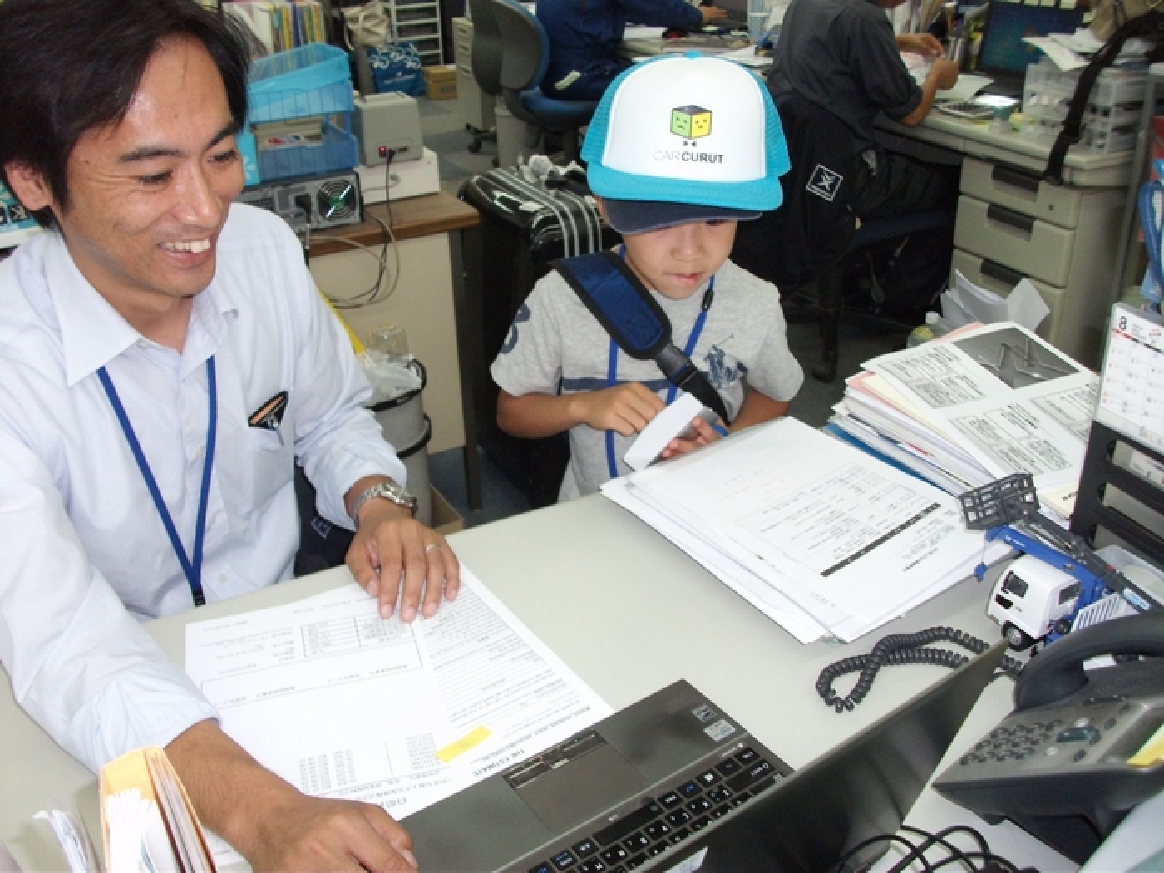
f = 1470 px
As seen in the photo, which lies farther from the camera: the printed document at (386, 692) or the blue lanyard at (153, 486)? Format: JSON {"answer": "blue lanyard"}
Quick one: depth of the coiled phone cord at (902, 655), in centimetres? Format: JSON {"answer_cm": 100.7}
